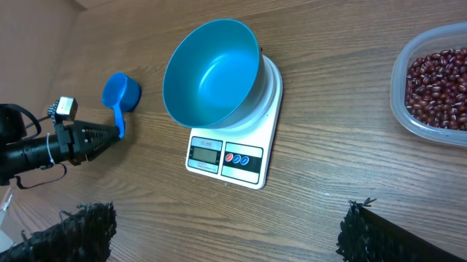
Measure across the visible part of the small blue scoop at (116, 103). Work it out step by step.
Physical span ≈ 8.1 cm
Edges: (102, 97), (132, 110)
Span in the image = √((132 - 102)² + (110 - 97)²) = 33 px
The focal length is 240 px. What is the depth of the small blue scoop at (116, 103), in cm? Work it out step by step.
Depth = focal length × physical span / span in the image = 240 × 8.1 / 33 = 58.9 cm
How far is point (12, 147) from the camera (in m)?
0.409
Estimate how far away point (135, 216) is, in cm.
47.5
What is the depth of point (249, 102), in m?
0.313
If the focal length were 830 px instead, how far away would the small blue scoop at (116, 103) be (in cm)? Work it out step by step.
Depth = focal length × physical span / span in the image = 830 × 8.1 / 33 = 203.7 cm
